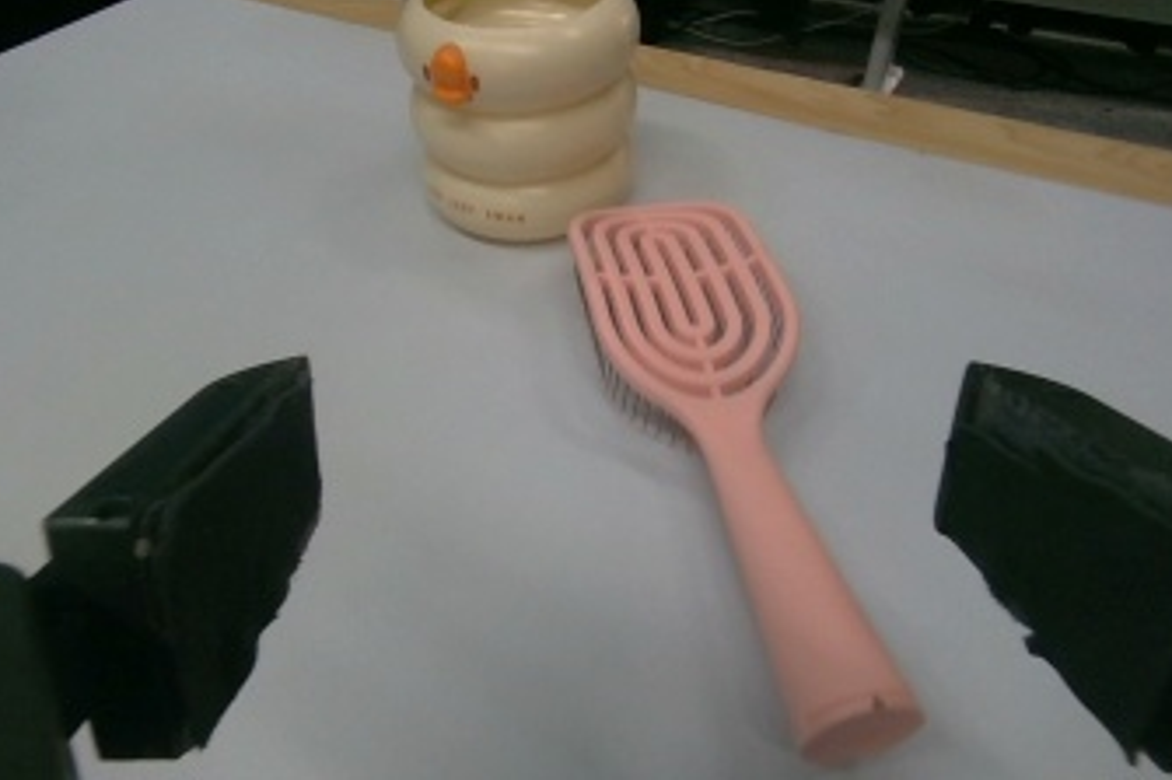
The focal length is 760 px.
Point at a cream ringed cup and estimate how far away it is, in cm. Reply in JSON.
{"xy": [523, 89], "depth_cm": 29.5}
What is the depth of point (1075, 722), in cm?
19.8
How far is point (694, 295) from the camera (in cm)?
27.5
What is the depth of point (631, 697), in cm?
20.8
